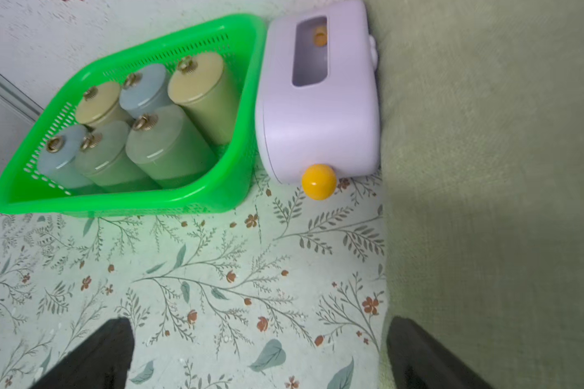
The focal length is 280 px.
left or right from the fingertips to the bright green basket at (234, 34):
Left
lateral correction for the blue-grey canister at (143, 95):
Left
the green canister at (104, 163) from gripper fingertips:
30.9 cm
the tea canister at (168, 148) left/right of gripper:
Left
forward distance from fingertips along the gripper's pointing direction to the blue-grey canister at (143, 95):
31.9 cm
